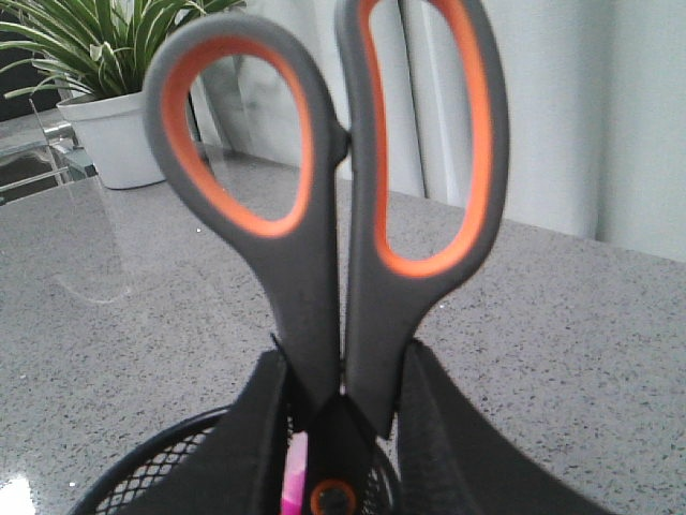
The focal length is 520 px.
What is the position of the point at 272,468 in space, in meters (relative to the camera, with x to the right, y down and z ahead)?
(-0.012, 0.035, 0.083)

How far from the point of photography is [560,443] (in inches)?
9.73

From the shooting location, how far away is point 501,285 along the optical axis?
0.379 meters

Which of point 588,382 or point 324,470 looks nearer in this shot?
point 324,470

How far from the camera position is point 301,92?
0.374ft

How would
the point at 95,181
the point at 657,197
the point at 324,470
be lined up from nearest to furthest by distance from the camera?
the point at 324,470 < the point at 657,197 < the point at 95,181

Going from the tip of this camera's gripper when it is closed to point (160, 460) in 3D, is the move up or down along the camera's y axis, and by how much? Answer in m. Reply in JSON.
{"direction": "down", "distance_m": 0.034}

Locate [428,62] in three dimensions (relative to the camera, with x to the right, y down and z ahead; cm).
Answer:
(7.4, -16.8, 48.3)

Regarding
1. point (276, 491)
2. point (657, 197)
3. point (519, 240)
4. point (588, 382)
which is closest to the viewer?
point (276, 491)

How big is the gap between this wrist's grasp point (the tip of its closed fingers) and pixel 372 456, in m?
0.019

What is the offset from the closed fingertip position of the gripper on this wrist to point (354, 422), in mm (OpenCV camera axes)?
(1, 9, 4)

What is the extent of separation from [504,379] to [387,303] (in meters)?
0.196

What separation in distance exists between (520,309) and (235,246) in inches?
10.79

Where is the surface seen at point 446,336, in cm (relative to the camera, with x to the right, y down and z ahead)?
(6.3, 5.7, 33.5)

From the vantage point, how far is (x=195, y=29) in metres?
0.113

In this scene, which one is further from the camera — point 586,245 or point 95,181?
point 95,181

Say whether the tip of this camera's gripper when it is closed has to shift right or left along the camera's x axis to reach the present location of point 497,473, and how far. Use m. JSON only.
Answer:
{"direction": "right", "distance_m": 0.019}

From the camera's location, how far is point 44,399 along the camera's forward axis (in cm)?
34.4

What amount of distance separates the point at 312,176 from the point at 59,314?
0.416 m

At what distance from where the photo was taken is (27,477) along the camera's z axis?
28.1cm

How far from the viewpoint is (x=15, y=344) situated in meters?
0.415

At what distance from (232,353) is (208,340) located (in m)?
0.029

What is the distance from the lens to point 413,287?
0.404ft

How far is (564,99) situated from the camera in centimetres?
40.2

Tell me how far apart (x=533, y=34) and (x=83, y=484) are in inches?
16.06

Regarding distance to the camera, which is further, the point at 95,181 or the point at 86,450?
the point at 95,181

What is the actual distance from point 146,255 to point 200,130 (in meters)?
0.452
